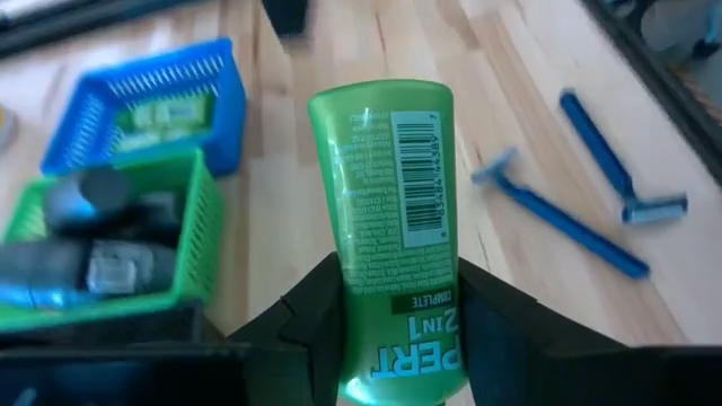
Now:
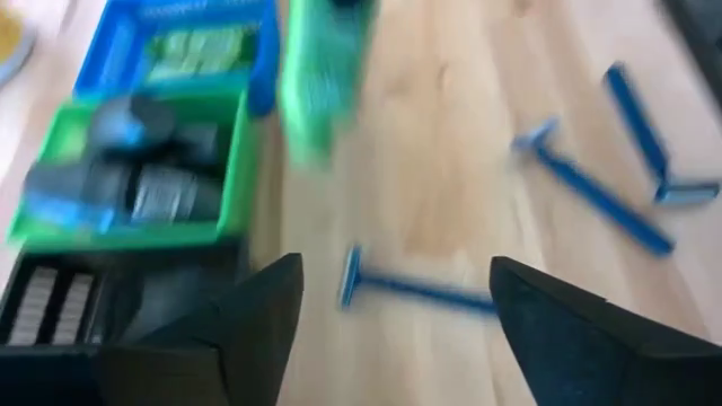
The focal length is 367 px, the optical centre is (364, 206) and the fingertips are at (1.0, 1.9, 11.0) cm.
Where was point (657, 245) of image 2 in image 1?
[632, 267]
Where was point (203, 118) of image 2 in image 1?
[161, 184]
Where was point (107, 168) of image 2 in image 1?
[58, 246]
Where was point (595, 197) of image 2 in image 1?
[563, 223]
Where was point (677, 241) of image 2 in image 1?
[651, 261]
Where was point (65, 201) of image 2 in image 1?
[14, 283]
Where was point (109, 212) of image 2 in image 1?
[61, 290]
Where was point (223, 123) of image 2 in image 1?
[180, 187]
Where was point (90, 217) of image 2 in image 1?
[41, 297]
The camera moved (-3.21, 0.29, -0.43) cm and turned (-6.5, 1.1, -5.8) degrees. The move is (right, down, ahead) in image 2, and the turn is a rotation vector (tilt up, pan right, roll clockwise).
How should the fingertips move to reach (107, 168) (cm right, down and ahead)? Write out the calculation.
Match in image 1: (58, 246)
Lens distortion: small
Without the rotation = (58, 246) rotated by (6.5, -1.1, 5.8) degrees = (46, 173)
Parallax in x = 46 - 107 = -61 px
Pixels from centre = 46 - 364 = -318 px
Depth = (focal length × move right - pixels from centre × move ahead) / parallax = (367 × (-3.21) - (-318) × (-0.43)) / (-61) = (-1178.07 - 136.74) / (-61) = -1314.81 / (-61) = 21.6 cm
Right of the camera ≈ -15.3 cm
Down from the camera ≈ -2.3 cm
From the fingertips = (right, down, depth) - fingertips = (-15.3, -2.3, 21.6) - (1.0, 1.9, 11.0) = (-16.3, -4.2, 10.6) cm
Would closing now pinch that exact spot? no
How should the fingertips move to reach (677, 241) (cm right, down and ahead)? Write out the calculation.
Match in image 1: (651, 261)
Lens distortion: small
Without the rotation = (651, 261) rotated by (6.5, -1.1, 5.8) degrees = (631, 246)
Parallax in x = 631 - 677 = -46 px
Pixels from centre = 631 - 364 = 267 px
Depth = (focal length × move right - pixels from centre × move ahead) / parallax = (367 × (-3.21) - 267 × (-0.43)) / (-46) = (-1178.07 - (-114.81)) / (-46) = -1063.26 / (-46) = 23.1 cm
Right of the camera ≈ 20.1 cm
Down from the camera ≈ 2.2 cm
From the fingertips = (right, down, depth) - fingertips = (20.1, 2.2, 23.1) - (1.0, 1.9, 11.0) = (19.1, 0.3, 12.1) cm
Would closing now pinch that exact spot? no
